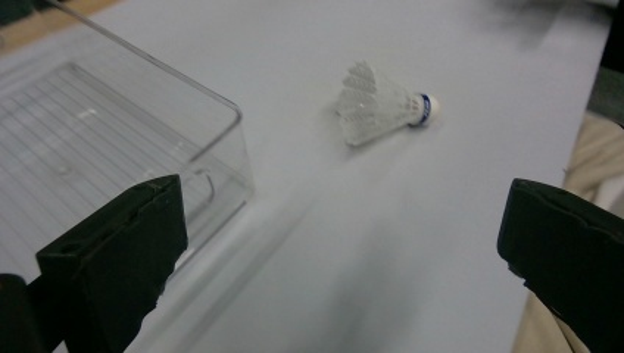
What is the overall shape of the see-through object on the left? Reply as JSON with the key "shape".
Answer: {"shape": "rectangular"}
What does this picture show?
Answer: It shows a shuttlecock and a clear plastic container on a pale table, seen between two dark gripper fingers.
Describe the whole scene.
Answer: A white shuttlecock with a blue band lies on its side on a pale tabletop. A clear plastic container with a ridged bottom sits on the left. Two dark gripper fingers reach in from the left and right edges.
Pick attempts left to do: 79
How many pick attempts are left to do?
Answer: There are 79 pick attempts left to do.
Along the viewing direction, how far away is the spot at (x=118, y=334)?
Answer: Roughly 0.063 metres from the viewpoint.
Distance of the spot at (x=442, y=274) from the lens?
Answer: About 0.204 metres from the camera.
Which is farther from the spot the photo was taken from, the shuttlecock seen at (x=378, y=111) or the spot at (x=484, y=291)?
Answer: The shuttlecock seen at (x=378, y=111) is the more distant one.
